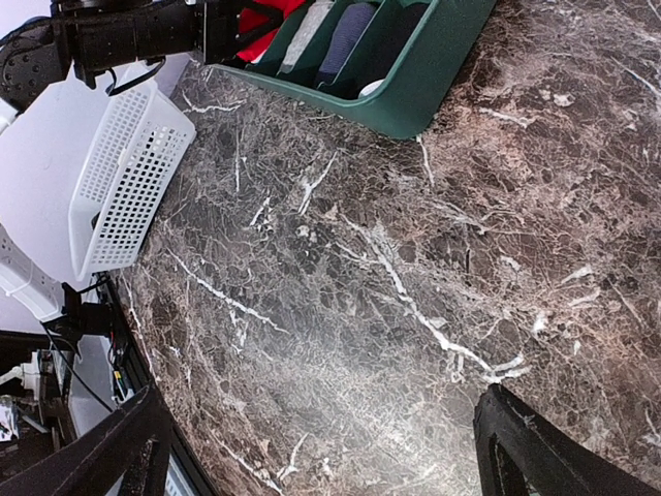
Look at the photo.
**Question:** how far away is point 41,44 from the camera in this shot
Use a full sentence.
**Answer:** The z-distance from the camera to point 41,44 is 191mm.

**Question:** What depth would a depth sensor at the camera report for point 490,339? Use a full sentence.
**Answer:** Point 490,339 is at a depth of 219mm.

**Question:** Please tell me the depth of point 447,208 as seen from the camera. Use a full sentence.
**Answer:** Point 447,208 is at a depth of 255mm.

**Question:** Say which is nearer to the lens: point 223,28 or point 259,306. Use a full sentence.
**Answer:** Of point 223,28 and point 259,306, the lower depth value goes to point 223,28.

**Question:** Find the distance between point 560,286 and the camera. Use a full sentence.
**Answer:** Point 560,286 appears at a camera distance of 195mm.

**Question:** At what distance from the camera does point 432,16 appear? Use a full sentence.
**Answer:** The image puts point 432,16 at a depth of 194mm.

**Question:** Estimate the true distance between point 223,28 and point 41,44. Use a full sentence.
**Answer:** Point 223,28 and point 41,44 are 163mm apart.

